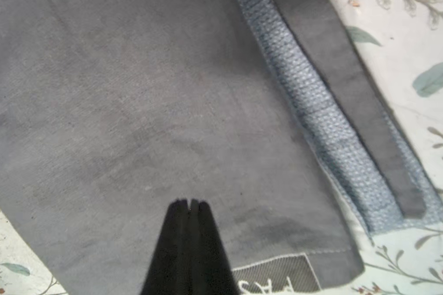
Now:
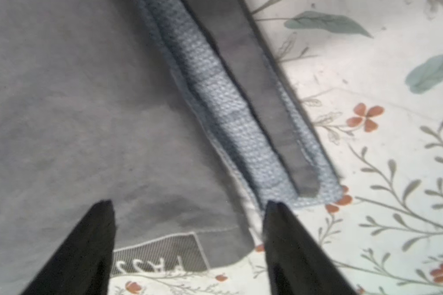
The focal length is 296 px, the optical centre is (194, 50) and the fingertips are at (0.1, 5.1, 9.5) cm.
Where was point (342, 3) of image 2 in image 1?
[354, 16]
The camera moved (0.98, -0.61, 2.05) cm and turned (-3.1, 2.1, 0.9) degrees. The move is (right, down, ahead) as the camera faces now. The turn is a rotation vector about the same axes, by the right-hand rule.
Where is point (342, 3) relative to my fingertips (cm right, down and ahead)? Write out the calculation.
Same point in image 1: (354, 16)
Lens distortion: small
Without the rotation = (354, 16) rotated by (3.1, -2.1, -0.9) degrees = (341, -2)
Disparity in y = -2 − 3 = -5 px, too small to triangulate
Depth by eye ≈ 11.9 cm
Right of the camera = (x − centre x) × depth ÷ focal length = (342 − 194) × 11.9 ÷ 296 = 6.0 cm
Down from the camera = (y − centre y) × depth ÷ focal length = (3 − 50) × 11.9 ÷ 296 = -1.9 cm
From the fingertips = (right, down, depth) − fingertips = (6.0, -1.9, 11.9) − (0.1, 5.1, 9.5) = (5.9, -7.0, 2.4) cm
Is that point where the fingertips would close? no
